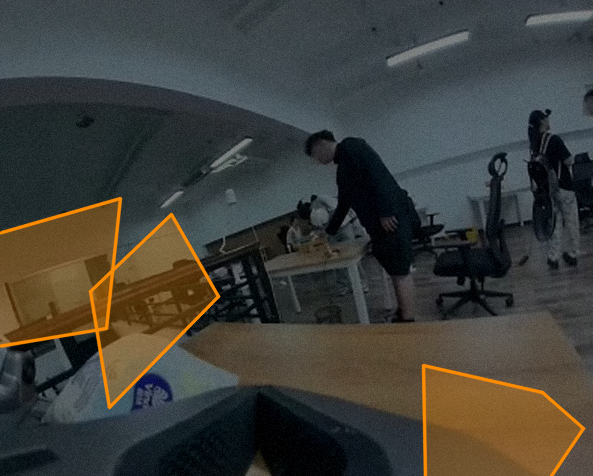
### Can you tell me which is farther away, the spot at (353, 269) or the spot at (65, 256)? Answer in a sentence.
Checking the spot at (353, 269) against the spot at (65, 256), the farther from the camera turns out to be the spot at (65, 256).

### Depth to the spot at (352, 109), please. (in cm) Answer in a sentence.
The spot at (352, 109) appears at a camera distance of 449 cm.

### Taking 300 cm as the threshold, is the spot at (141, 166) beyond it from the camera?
Yes

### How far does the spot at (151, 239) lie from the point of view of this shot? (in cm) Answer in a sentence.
Relative to the camera, the spot at (151, 239) sits at a depth of 533 cm.

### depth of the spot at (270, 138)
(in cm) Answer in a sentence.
Seen from the camera, the spot at (270, 138) lies at a depth of 501 cm.

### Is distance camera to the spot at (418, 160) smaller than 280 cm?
No

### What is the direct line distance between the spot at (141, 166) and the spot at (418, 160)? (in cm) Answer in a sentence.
Going straight from the spot at (141, 166) to the spot at (418, 160) covers 561 cm.

